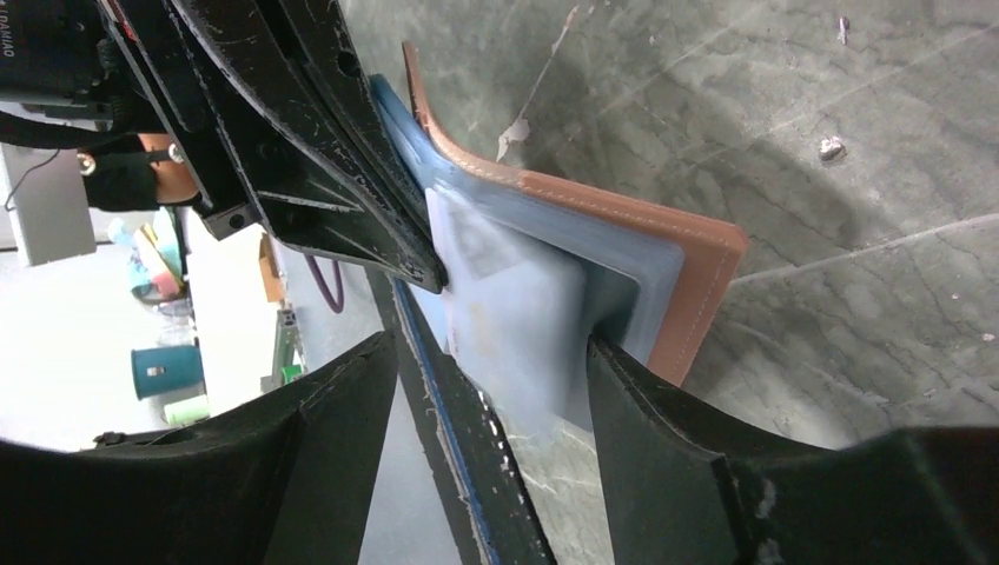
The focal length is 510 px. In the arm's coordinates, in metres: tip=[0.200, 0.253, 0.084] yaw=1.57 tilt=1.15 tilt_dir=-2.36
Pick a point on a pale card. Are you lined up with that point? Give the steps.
Pale card: pixel (518, 294)
Spot straight below the gripper: (525, 337)
Error right in the picture ≈ 0.003 m
Error up in the picture ≈ 0.015 m
Picture right, in the arm's axes = (cos(yaw), sin(yaw)) = (cos(1.57), sin(1.57)) = (0.001, 1.000)
Picture up, in the arm's axes = (-sin(yaw), cos(yaw)) = (-1.000, 0.001)
Move = error right · picture right + error up · picture up = 0.003 · (0.001, 1.000) + 0.015 · (-1.000, 0.001) = (-0.015, 0.003) m
New position = tip + move = (0.200, 0.253) + (-0.015, 0.003) = (0.185, 0.256) m
Length of the move = √((-0.015)² + 0.003²) = 0.015 m
Lined up (within 0.02 m)? 0.015 < 0.02, so yes
